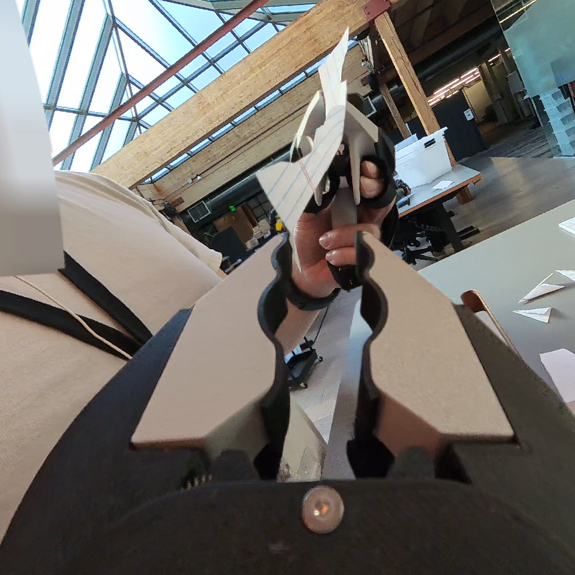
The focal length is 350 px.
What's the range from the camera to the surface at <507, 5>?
372.0 cm.
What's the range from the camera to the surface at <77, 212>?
32.1 cm.
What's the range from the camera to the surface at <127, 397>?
7.7 cm.
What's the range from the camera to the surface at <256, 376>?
7.8 cm.
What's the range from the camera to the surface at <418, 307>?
9.1 cm.
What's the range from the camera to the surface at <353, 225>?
27.6 cm.
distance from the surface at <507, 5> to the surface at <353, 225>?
546.4 cm.
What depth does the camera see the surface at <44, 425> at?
20.4 cm.
